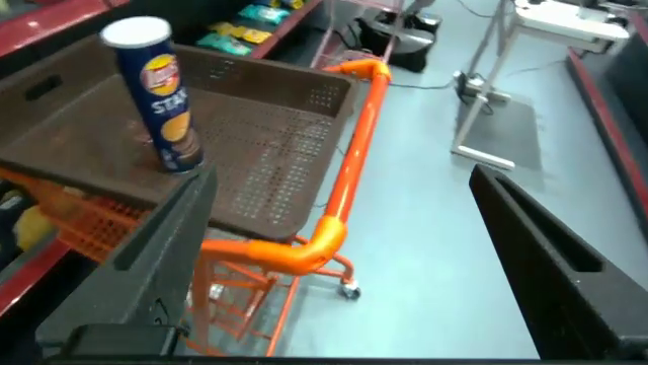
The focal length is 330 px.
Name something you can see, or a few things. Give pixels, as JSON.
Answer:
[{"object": "tray", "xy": [263, 151]}, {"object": "can", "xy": [158, 91]}]

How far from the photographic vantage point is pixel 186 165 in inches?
19.75

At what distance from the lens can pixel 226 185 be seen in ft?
1.618
